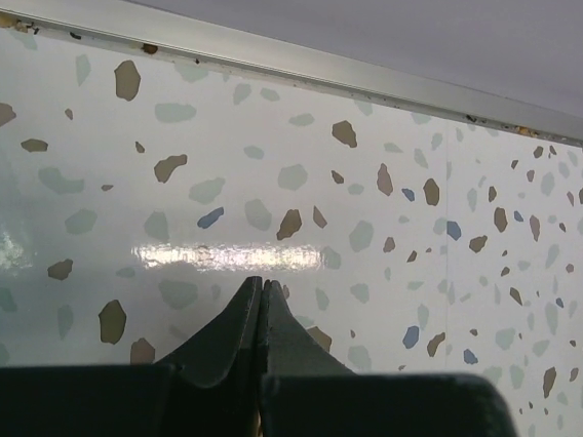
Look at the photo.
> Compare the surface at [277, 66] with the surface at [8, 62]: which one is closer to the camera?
Looks like the surface at [8, 62].
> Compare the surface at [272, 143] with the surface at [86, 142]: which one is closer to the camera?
Looks like the surface at [86, 142].
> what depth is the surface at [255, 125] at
About 22.7 cm.
